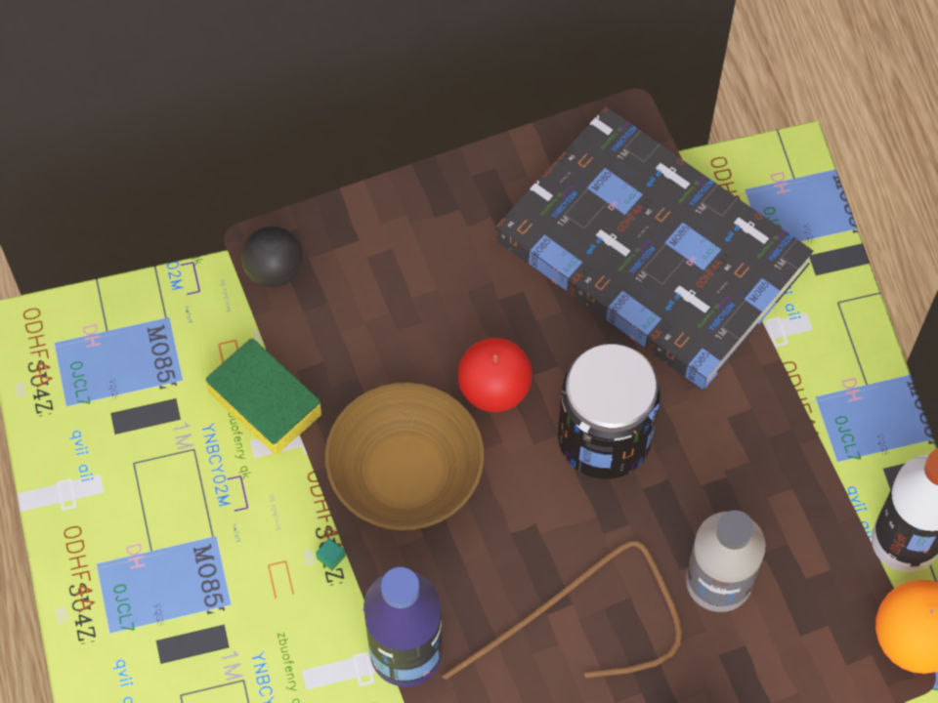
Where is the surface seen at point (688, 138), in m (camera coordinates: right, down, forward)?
(0.261, -0.254, 2.697)

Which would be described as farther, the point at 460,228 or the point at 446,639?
the point at 460,228

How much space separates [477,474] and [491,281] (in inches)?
8.30

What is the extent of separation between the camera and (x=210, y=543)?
200.8cm

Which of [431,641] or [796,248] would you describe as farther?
[796,248]

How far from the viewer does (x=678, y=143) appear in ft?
8.863

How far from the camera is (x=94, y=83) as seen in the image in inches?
89.70

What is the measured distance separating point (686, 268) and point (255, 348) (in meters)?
0.403

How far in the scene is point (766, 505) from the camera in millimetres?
2023

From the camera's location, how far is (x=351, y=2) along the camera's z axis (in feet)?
7.418

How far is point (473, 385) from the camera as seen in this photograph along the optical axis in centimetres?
201.6

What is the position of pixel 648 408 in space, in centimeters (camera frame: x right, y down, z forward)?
(15.3, 4.9, 193.1)

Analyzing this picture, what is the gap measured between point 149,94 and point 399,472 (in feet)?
1.774

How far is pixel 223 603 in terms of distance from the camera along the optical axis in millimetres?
1985

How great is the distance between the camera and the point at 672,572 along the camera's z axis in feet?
6.550

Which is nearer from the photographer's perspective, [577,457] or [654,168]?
[577,457]

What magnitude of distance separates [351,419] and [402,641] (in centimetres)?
26.3
